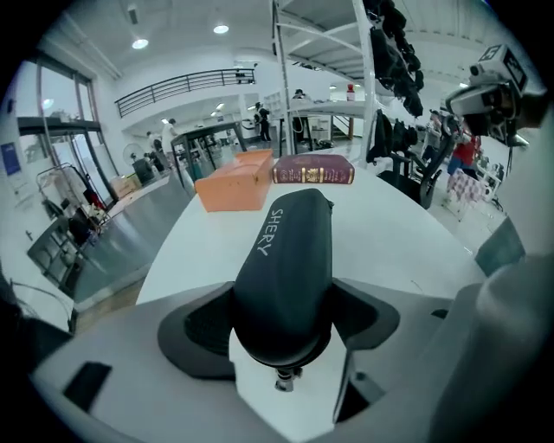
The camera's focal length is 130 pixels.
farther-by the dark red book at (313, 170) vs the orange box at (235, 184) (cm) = 8
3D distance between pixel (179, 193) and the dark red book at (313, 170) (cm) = 228
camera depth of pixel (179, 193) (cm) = 181
